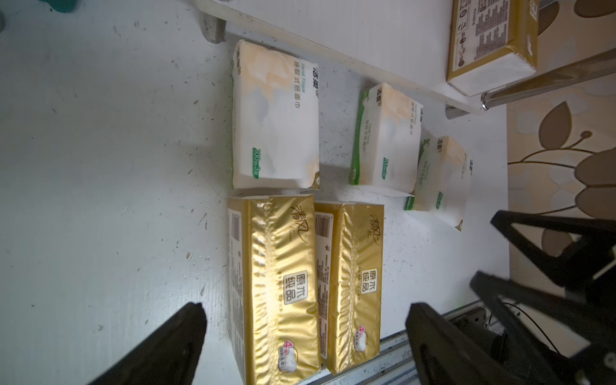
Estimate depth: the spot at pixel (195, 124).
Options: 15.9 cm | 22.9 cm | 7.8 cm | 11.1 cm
22.9 cm
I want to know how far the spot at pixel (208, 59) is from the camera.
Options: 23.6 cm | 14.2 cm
23.6 cm
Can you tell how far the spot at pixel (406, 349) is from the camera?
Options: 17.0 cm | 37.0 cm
37.0 cm
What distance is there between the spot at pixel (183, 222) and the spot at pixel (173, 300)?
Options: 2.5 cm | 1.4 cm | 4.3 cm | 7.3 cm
7.3 cm
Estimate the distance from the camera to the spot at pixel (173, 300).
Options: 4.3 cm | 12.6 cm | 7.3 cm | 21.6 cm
21.6 cm
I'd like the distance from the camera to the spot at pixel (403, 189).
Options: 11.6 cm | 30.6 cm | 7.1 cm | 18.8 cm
30.6 cm
